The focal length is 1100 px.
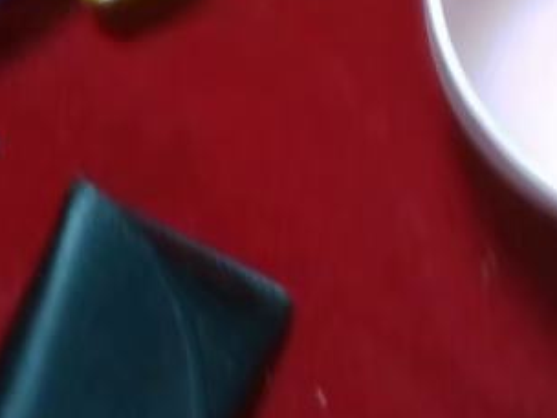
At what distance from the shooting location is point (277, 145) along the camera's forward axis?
0.34 meters

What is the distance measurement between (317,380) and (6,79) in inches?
5.12

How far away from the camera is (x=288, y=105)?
1.115 ft

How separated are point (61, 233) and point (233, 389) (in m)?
0.06

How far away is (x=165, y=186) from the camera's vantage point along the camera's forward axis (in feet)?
1.09

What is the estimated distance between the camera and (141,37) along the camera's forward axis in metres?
0.34

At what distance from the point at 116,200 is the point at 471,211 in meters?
0.11

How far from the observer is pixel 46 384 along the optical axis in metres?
0.28

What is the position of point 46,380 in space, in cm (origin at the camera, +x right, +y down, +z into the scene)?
(-5.9, 4.4, 28.4)

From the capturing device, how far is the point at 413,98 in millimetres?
344

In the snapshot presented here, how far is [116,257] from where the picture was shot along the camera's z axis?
29.0cm

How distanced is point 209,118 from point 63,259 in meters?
0.07

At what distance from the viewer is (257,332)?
1.031 feet

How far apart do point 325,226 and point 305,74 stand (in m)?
0.05

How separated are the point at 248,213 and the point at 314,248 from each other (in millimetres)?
22

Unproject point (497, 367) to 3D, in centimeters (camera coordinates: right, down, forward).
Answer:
(6.3, 4.6, 33.1)

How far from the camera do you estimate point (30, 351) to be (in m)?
0.28

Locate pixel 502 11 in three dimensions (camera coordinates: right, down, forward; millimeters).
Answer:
(69, -60, 341)
